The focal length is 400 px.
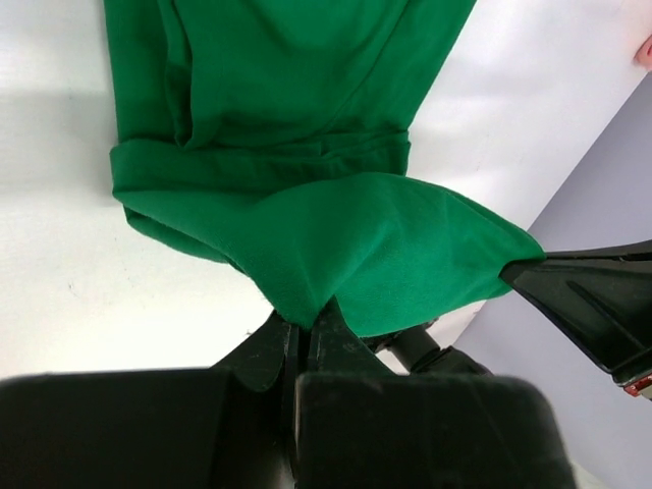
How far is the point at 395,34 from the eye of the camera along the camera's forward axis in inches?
9.54

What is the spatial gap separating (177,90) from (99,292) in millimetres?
142

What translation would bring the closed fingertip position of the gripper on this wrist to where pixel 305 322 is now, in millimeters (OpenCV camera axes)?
(0, 3, -44)

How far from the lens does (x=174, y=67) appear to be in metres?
0.181

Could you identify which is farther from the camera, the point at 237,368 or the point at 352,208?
the point at 352,208

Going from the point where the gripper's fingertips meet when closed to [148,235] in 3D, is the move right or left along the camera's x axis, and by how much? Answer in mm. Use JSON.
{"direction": "left", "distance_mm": 92}

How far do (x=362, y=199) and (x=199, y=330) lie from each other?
9.11 inches

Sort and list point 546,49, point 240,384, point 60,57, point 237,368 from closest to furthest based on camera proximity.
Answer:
point 240,384
point 237,368
point 60,57
point 546,49

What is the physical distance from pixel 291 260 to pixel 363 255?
34 mm

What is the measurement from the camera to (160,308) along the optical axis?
294mm

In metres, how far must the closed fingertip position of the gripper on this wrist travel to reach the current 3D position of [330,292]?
0.024

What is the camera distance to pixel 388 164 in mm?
308

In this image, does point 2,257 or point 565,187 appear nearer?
point 2,257

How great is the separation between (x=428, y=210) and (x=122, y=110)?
0.150 metres

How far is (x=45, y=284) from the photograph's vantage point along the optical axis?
0.741 ft

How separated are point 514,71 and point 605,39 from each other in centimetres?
14.0

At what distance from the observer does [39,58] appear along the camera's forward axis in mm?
156

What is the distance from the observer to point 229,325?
363mm

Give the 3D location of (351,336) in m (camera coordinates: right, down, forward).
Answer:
(0.006, 0.021, 0.095)

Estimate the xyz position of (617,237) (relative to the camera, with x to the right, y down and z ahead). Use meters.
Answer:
(0.457, -0.020, 0.624)

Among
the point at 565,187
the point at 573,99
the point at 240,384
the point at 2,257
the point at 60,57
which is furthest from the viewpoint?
the point at 565,187

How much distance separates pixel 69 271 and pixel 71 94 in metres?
0.107

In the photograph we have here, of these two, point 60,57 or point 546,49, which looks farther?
point 546,49

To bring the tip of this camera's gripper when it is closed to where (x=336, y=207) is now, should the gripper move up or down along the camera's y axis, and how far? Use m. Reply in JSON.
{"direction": "up", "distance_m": 0.034}

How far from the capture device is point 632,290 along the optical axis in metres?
0.211

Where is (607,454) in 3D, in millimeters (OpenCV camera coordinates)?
(495, 363, 700)

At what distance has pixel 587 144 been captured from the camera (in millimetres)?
583
